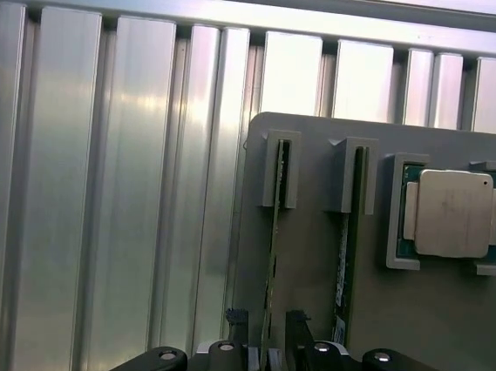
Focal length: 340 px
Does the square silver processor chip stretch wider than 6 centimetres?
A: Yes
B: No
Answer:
B
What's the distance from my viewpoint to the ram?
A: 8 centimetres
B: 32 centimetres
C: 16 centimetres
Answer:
C
